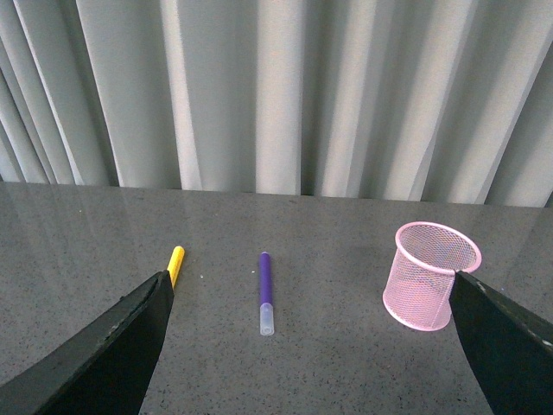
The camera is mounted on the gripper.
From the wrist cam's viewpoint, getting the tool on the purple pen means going down.
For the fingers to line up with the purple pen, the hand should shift 0.022 metres left.
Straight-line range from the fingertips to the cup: 0.294 metres.
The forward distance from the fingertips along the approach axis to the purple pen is 0.245 metres.
